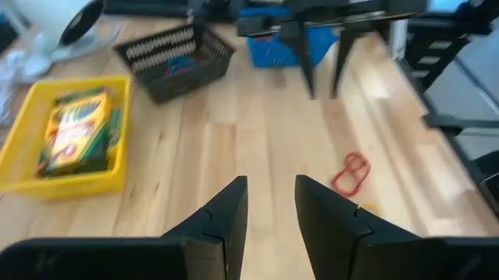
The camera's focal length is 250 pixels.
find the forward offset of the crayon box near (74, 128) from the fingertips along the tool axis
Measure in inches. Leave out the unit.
7.1
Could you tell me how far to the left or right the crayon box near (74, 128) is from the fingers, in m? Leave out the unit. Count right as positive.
-0.215
